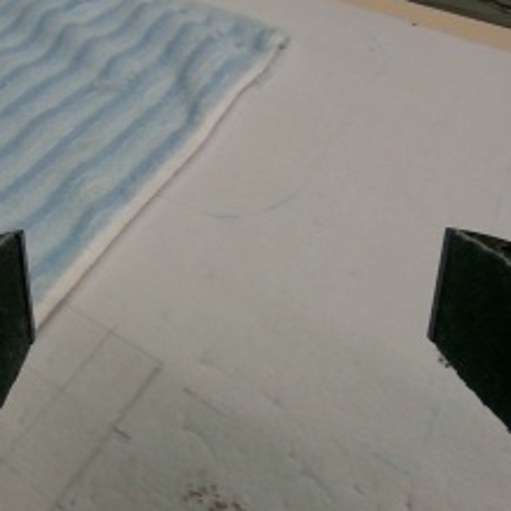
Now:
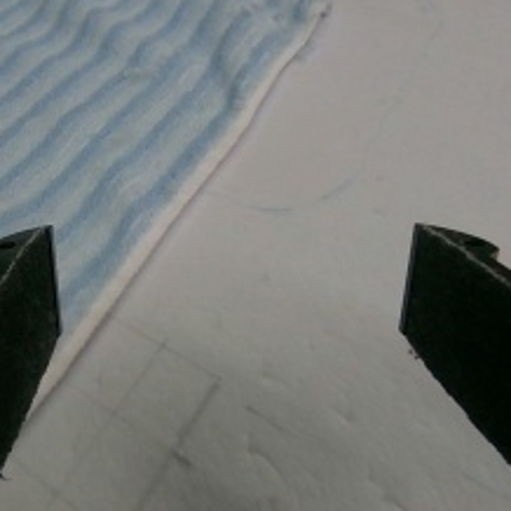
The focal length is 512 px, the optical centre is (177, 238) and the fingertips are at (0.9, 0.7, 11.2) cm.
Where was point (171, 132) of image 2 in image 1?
[134, 141]
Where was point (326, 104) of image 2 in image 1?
[278, 126]
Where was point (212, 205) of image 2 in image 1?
[166, 208]
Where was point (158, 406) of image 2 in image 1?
[103, 385]
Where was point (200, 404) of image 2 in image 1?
[142, 385]
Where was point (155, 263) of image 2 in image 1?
[110, 257]
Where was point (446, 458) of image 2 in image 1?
[359, 439]
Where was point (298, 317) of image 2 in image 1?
[238, 312]
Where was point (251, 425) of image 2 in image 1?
[188, 405]
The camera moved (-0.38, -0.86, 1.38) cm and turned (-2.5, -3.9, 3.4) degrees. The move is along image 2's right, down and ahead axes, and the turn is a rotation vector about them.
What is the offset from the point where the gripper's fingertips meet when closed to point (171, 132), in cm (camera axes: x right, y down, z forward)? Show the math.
In image 1: (134, 141)
Lens distortion: small, but the parallax is too slight for a reliable depth
Depth ≈ 21.1 cm
Right of the camera = (x - centre x) × depth / focal length = (171 - 177) × 21.1 / 512 = -0.2 cm
Down from the camera = (y - centre y) × depth / focal length = (132 - 238) × 21.1 / 512 = -4.4 cm
Offset = (right, down, depth) - fingertips = (-0.2, -4.4, 21.1) - (0.9, 0.7, 11.2) = (-1.1, -5.1, 9.9) cm
Between the fingers? no
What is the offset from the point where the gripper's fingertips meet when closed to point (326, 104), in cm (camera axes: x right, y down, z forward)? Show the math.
In image 1: (278, 126)
Lens distortion: small
Corrected for the turn = (278, 126) rotated by (2.5, 3.9, -3.4) degrees = (308, 93)
Disparity in x = 308 - 326 = -18 px
Pixels from centre = 308 - 177 = 131 px
Depth = (focal length × move right - pixels from centre × move ahead) / disparity = (512 × (-0.38) - 131 × 1.38) / (-18) = (-194.56 - 180.78) / (-18) = -375.34 / (-18) = 20.9 cm
Right of the camera = (x - centre x) × depth / focal length = (326 - 177) × 20.9 / 512 = 6.1 cm
Down from the camera = (y - centre y) × depth / focal length = (104 - 238) × 20.9 / 512 = -5.5 cm
Offset = (right, down, depth) - fingertips = (6.1, -5.5, 20.9) - (0.9, 0.7, 11.2) = (5.2, -6.2, 9.7) cm
Between the fingers? no
